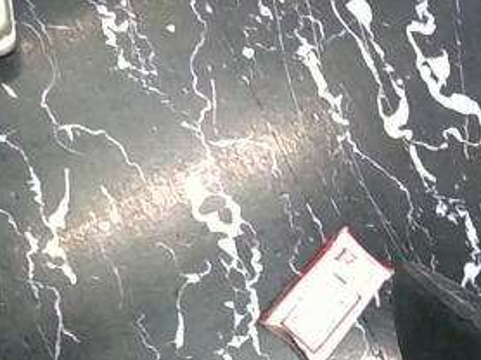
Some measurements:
Quick one: is the small red-and-white box seen at (317, 308) under 19 millimeters wide? (Y/N)
=> N
How much does the small red-and-white box seen at (317, 308) measure along its longest side?
=> about 69 millimeters
